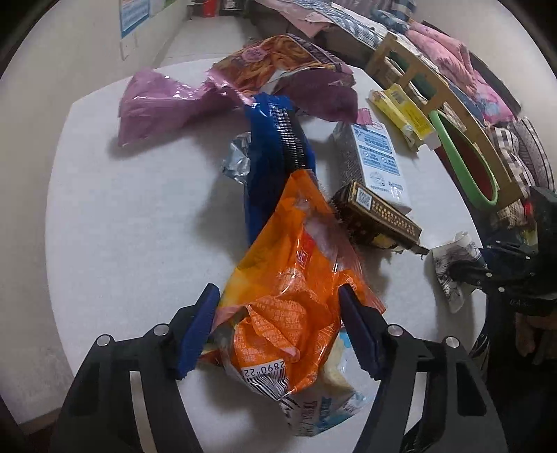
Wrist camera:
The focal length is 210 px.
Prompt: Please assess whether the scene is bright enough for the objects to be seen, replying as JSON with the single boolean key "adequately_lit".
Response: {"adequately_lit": true}

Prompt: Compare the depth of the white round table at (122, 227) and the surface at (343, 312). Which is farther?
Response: The white round table at (122, 227).

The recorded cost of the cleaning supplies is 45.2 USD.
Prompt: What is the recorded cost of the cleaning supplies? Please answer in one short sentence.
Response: The recorded cost of the cleaning supplies is 45.2 USD.

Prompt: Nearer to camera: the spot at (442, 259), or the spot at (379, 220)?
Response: The spot at (379, 220).

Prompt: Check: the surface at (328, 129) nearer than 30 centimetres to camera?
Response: Yes.

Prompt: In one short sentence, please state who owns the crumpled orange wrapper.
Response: The photo does not show who owns the orange wrapper, so I cannot tell.

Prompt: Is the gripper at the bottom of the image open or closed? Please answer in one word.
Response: Open

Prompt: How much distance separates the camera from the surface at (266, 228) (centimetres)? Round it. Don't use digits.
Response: Twelve centimetres.

